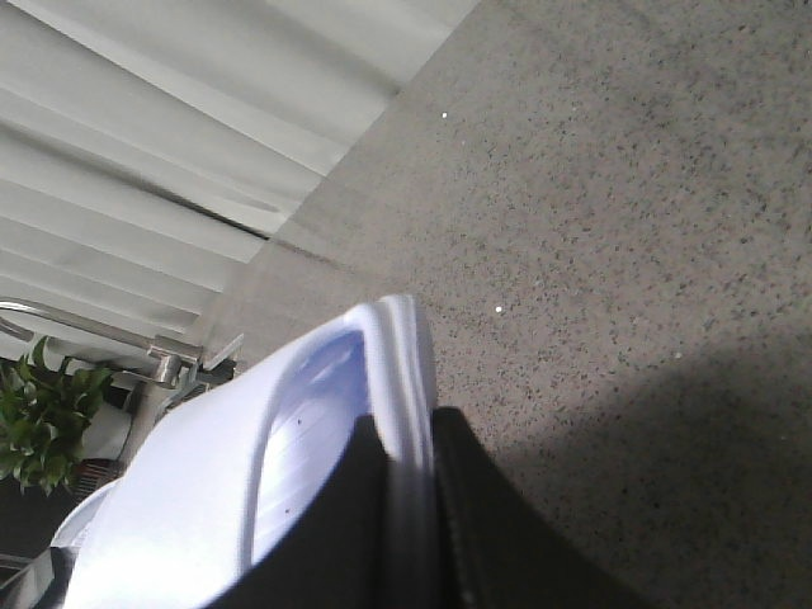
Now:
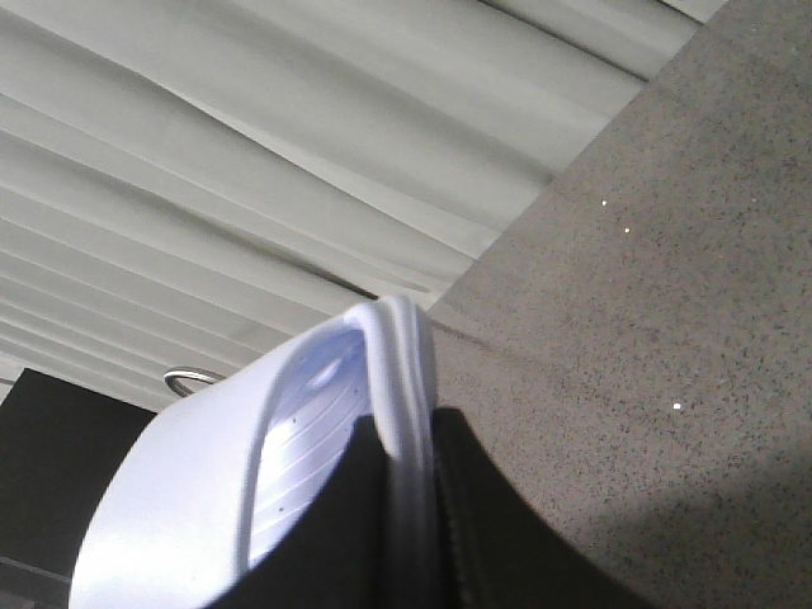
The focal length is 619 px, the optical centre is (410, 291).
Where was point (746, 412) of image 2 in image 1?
[555, 310]
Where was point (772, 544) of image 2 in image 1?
[570, 427]
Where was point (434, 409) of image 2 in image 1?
on the gripper
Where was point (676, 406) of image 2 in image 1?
[498, 309]
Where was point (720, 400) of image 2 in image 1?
[534, 300]
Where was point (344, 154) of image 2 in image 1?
[170, 51]
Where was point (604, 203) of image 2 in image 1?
[444, 115]
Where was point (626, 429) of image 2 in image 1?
[454, 334]
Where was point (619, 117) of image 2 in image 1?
[461, 27]
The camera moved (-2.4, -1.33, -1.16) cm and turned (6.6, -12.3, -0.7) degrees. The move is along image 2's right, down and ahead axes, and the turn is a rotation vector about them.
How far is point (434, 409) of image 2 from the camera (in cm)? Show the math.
In image 1: it moves with the camera, so can't triangulate
Depth by eye: about 11.3 cm
